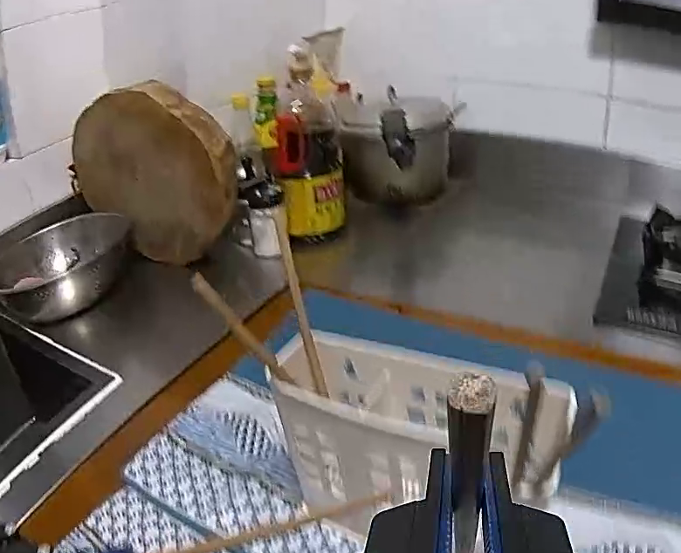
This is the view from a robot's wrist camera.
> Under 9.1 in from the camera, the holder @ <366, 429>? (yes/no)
no
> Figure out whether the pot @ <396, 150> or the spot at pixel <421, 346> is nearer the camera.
Between the spot at pixel <421, 346> and the pot @ <396, 150>, the one more in the foreground is the spot at pixel <421, 346>.
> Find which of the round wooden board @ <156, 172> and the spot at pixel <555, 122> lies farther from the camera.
Between the round wooden board @ <156, 172> and the spot at pixel <555, 122>, the object deeper in the scene is the spot at pixel <555, 122>.
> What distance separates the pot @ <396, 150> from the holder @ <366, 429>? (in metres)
The straight-line distance between the pot @ <396, 150> and the holder @ <366, 429> is 0.614 m.
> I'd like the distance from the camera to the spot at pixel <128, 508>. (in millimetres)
From the lens, the spot at pixel <128, 508> is about 434 mm away.
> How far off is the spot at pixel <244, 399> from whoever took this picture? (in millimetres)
The depth of the spot at pixel <244, 399> is 551 mm.
